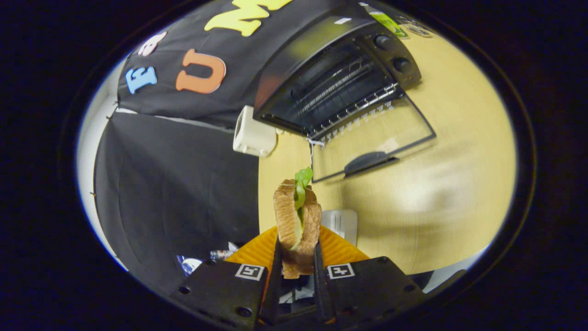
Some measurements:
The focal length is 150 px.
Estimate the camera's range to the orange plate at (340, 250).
3.4 inches

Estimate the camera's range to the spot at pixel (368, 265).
2.2 inches

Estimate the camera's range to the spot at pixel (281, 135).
23.1 inches

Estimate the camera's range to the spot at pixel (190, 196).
28.8 inches

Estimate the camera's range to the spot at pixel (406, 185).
7.9 inches

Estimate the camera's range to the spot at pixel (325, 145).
14.8 inches

